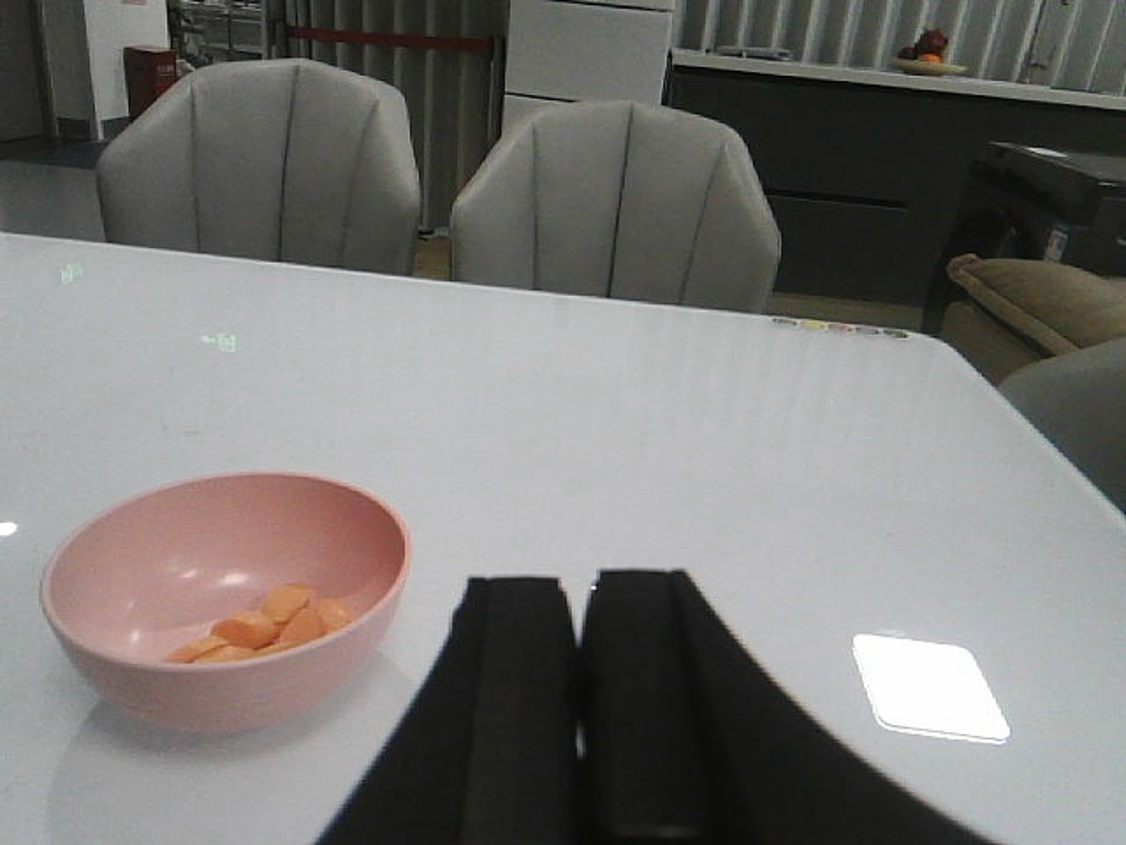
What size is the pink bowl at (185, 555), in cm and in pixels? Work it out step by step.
Actual size ≈ 12.3 cm
Opposite edges: (43, 602), (396, 602)
Size in the image = 396 - 43 = 353 px
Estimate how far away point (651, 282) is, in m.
1.261
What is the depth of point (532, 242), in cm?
125.1
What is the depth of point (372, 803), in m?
0.073
